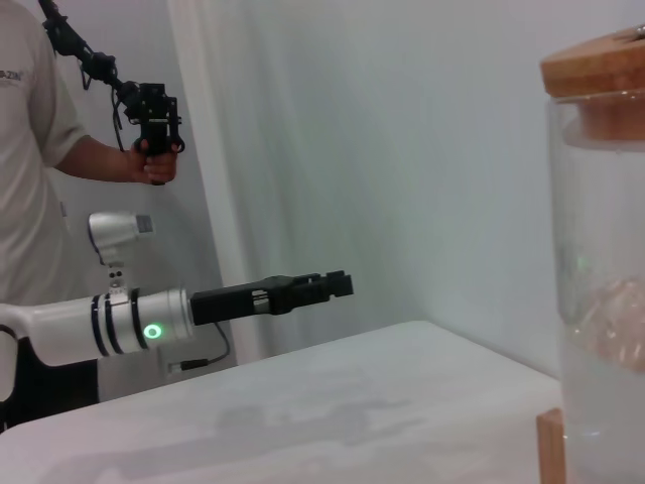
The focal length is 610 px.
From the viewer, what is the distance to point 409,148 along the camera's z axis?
33.44 inches

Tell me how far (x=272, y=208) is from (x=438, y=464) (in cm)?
89.9

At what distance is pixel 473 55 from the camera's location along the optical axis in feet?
2.301

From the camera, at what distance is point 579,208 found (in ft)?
0.816

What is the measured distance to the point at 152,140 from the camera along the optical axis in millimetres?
1115

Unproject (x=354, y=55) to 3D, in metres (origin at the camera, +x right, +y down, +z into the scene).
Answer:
(0.038, -0.286, 0.935)

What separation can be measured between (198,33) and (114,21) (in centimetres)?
21.0

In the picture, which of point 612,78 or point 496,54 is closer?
point 612,78

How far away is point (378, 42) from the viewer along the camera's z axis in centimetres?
87.1

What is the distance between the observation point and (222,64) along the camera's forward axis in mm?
1492

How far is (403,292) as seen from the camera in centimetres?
93.5

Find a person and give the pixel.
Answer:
(35,132)

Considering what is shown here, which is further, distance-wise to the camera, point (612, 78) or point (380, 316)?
point (380, 316)

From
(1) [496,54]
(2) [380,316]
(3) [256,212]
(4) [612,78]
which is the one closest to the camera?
(4) [612,78]

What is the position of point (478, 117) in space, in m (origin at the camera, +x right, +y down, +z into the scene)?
(0.173, -0.146, 0.711)

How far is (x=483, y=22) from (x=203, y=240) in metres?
1.164

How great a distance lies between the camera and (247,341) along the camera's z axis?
158.7 cm

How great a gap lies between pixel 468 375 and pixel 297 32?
68.9 centimetres
